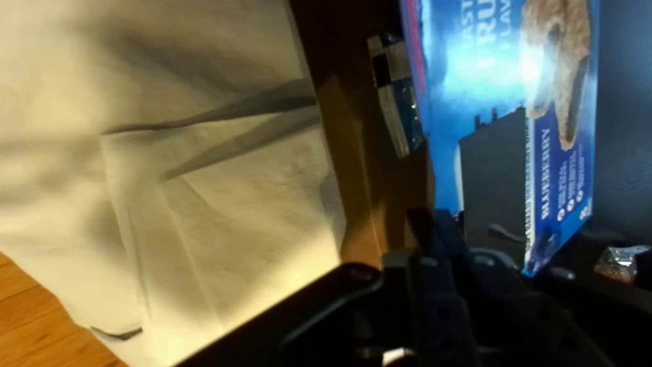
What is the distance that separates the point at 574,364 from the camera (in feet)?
0.266

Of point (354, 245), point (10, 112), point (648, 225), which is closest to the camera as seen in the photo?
point (10, 112)

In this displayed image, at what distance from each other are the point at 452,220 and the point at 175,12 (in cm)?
12.5

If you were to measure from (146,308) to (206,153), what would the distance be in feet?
0.236

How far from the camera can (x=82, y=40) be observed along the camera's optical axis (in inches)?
6.74

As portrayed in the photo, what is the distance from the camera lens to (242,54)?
0.643ft

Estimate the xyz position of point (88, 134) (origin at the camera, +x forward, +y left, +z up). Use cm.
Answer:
(18.4, 8.9, 1.8)

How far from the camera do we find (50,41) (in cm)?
16.7

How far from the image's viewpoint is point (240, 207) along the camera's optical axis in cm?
20.9

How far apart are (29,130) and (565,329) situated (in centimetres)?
18.0

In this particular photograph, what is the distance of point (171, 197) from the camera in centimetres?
20.0

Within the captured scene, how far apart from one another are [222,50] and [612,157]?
29.2 cm

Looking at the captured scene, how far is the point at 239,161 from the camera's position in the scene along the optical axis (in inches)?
8.10

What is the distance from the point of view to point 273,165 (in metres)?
0.211

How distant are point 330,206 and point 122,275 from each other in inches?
3.70

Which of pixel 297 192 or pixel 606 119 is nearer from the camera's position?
pixel 297 192

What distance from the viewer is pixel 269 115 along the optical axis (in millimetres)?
208

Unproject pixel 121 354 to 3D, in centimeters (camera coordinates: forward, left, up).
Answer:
(22.1, 9.2, -7.7)

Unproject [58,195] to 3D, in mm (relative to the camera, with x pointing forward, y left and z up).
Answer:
(189, 102, -5)

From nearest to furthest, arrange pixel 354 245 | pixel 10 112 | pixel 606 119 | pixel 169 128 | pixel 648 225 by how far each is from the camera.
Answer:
pixel 10 112, pixel 169 128, pixel 354 245, pixel 606 119, pixel 648 225

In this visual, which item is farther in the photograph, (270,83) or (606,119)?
(606,119)

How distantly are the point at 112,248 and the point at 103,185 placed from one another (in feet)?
0.090
